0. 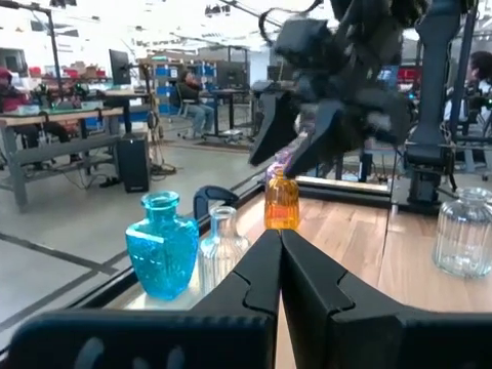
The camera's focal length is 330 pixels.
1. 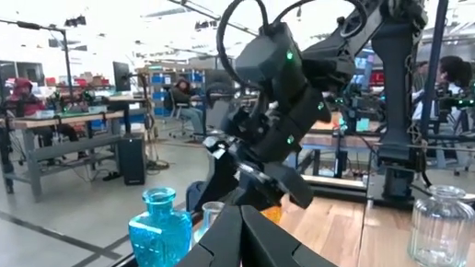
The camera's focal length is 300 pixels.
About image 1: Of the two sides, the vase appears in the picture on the right.
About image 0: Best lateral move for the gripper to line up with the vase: left.
